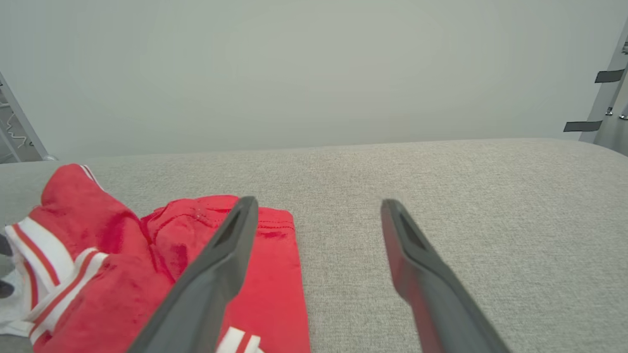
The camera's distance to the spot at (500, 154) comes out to 14.4 in.
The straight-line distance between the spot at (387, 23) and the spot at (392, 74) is 3.4 in.
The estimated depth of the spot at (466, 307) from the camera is 2.6 in.
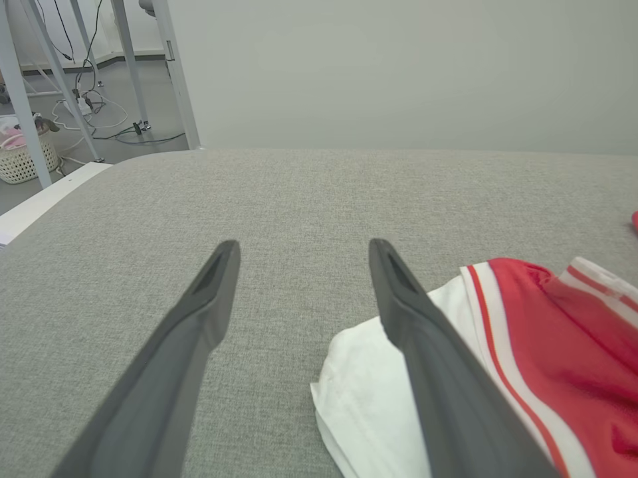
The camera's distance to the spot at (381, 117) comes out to 24.5 in.
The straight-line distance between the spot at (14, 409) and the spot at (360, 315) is 8.2 in.
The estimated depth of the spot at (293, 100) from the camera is 24.2 in.
